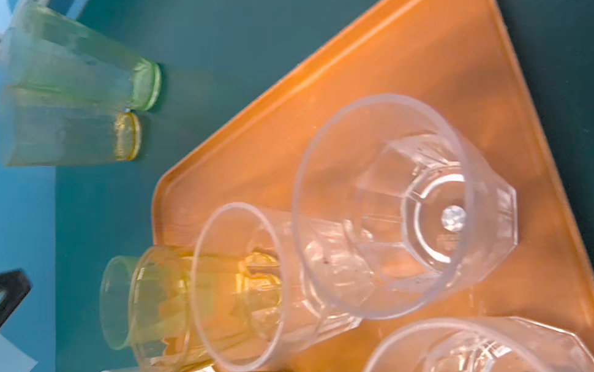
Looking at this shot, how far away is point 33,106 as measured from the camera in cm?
43.6

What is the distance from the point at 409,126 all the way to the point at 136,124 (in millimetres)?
435

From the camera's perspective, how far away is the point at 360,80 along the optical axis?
0.963 feet

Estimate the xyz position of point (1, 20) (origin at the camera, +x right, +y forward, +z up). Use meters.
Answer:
(-0.549, 0.775, 0.285)

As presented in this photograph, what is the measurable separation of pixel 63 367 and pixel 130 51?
49.3 cm

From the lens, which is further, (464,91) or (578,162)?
(464,91)

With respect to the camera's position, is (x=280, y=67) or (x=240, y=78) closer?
(x=280, y=67)

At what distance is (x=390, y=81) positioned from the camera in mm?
276

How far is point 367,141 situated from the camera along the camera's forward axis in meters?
0.20

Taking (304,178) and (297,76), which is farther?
(297,76)

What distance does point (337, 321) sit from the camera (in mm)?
241

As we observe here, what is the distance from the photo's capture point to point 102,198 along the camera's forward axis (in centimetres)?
61.1

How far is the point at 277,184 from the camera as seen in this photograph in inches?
13.45

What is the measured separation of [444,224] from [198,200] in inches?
10.42

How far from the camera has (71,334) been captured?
654 mm

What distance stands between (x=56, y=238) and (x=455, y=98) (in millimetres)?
752

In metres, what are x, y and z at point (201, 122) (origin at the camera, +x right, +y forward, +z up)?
(-0.101, 0.439, 0.062)

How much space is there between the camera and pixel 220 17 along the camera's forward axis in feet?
1.42

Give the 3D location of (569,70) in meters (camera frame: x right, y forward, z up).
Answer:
(0.133, 0.206, 0.052)

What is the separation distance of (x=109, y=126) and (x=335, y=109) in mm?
327

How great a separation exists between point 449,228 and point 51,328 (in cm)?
74.0

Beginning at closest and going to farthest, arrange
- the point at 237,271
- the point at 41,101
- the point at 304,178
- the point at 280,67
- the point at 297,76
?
the point at 304,178, the point at 237,271, the point at 297,76, the point at 280,67, the point at 41,101

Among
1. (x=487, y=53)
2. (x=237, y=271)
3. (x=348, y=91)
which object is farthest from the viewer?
(x=348, y=91)
